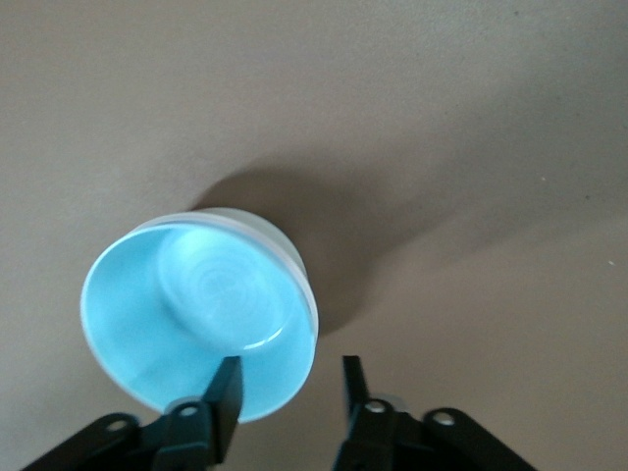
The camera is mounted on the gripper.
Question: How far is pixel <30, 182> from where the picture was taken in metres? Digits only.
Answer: 0.236

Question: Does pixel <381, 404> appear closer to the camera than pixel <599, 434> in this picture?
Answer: Yes.

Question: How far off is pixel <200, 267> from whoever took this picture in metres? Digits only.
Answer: 0.218

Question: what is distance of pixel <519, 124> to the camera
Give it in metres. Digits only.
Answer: 0.197

